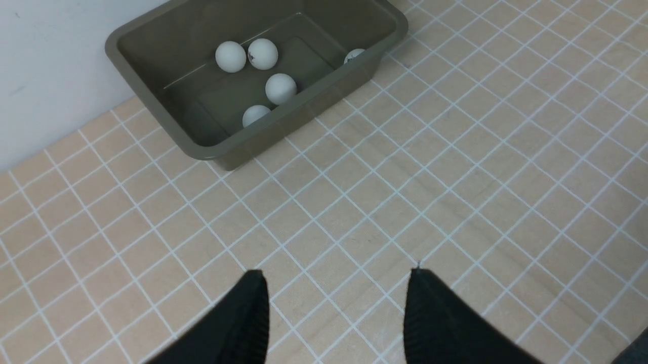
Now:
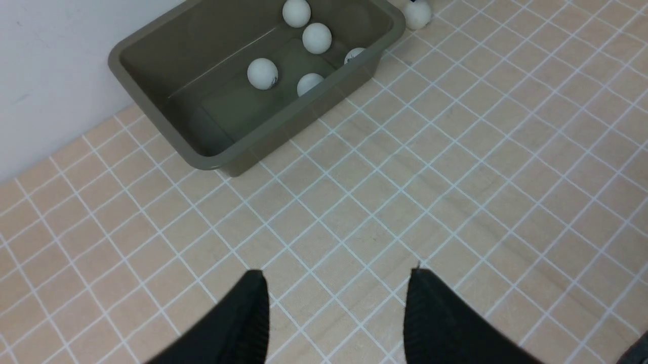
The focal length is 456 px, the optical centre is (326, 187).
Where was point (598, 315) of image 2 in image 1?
[589, 321]
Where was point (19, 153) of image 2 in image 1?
[14, 145]
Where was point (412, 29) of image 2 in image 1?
[412, 32]
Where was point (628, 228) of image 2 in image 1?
[620, 235]
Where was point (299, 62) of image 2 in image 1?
[298, 60]
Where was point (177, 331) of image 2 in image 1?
[169, 329]
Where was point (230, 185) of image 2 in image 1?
[225, 183]
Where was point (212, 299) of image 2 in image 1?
[206, 297]
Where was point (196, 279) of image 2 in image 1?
[190, 276]
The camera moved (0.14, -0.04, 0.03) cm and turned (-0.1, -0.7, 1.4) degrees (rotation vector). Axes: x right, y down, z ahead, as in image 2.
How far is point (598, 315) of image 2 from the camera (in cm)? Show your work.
Match in image 1: (589, 321)
Lens distortion: small
With the camera's turn undone = (589, 321) rotated by (0.1, 0.7, -1.4) degrees = (600, 315)
Disparity in x = 600 - 598 = 2 px, too small to triangulate
Estimated depth: about 45.6 cm
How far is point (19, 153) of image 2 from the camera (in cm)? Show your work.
Match in image 1: (14, 145)
Lens distortion: small
With the camera's turn undone = (14, 145) rotated by (0.1, 0.7, -1.4) degrees = (21, 152)
Disparity in x = 21 - 19 = 2 px, too small to triangulate
Estimated depth: about 57.7 cm
